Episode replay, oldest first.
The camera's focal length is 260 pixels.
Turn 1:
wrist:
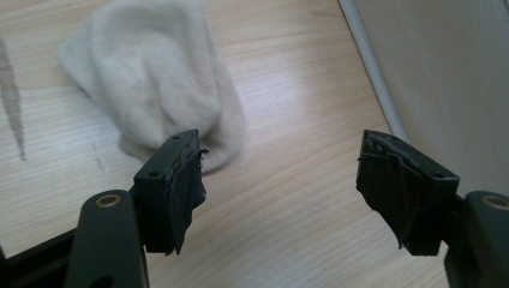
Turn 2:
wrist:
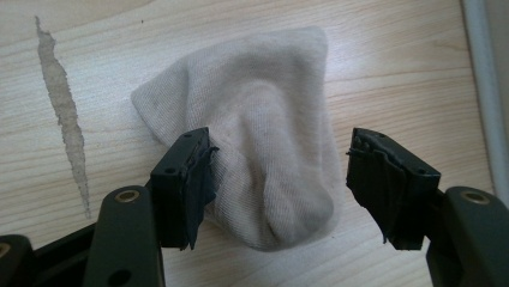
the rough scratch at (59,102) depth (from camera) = 11.7cm
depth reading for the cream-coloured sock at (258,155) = 9.7cm
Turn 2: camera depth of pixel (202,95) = 9.6cm
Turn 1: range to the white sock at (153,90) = 12.5cm
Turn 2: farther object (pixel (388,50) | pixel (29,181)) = pixel (388,50)
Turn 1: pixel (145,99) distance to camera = 12.3cm
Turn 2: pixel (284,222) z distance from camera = 10.2cm
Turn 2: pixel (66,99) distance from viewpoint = 11.7cm
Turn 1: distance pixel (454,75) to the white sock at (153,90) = 15.9cm
